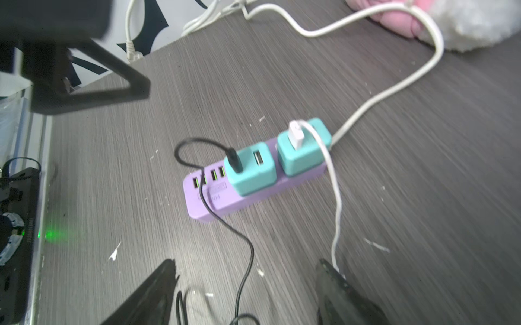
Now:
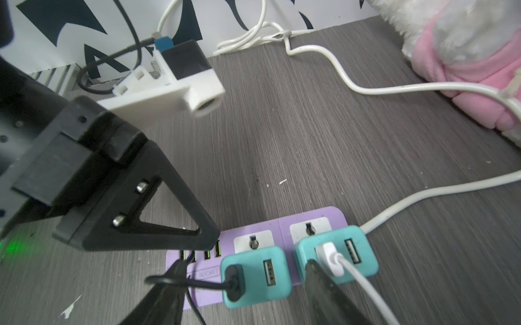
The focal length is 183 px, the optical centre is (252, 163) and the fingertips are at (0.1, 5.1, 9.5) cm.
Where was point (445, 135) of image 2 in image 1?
[380, 52]
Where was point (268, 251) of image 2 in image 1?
[256, 145]
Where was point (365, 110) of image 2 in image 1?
[317, 48]
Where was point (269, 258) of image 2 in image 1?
[257, 150]
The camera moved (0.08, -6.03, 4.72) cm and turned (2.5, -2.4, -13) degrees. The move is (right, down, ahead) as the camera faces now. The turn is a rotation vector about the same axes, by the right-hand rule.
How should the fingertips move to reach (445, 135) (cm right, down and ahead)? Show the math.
Match in image 1: (380, 52)
Lens distortion: small, but non-square pixels can throw off triangulation
Estimated depth ≈ 20.6 cm
Right of the camera ≈ 21.9 cm
Down from the camera ≈ -3.0 cm
Offset = (right, down, depth) - fingertips = (21.9, -3.0, 20.6) - (0.1, 5.1, 9.5) = (21.8, -8.1, 11.1) cm
Would closing now pinch that exact spot? no
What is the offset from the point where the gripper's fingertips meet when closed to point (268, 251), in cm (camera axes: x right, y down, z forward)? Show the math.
Match in image 1: (256, 145)
Lens distortion: small
With the camera's turn undone = (256, 145) rotated by (-2.5, 2.4, 13) degrees = (267, 155)
Disparity in y = 155 - 251 = -96 px
Pixels from centre = 155 - 163 = -8 px
Depth = (focal length · move down - pixels from centre · move ahead) / disparity = (183 · (-6.03) - (-8) · 4.72) / (-96) = (-1103.49 - (-37.76)) / (-96) = -1065.73 / (-96) = 11.1 cm
Right of the camera ≈ 1.0 cm
Down from the camera ≈ 5.0 cm
Offset = (right, down, depth) - fingertips = (1.0, 5.0, 11.1) - (0.1, 5.1, 9.5) = (0.9, -0.1, 1.6) cm
Would closing now pinch that exact spot? maybe
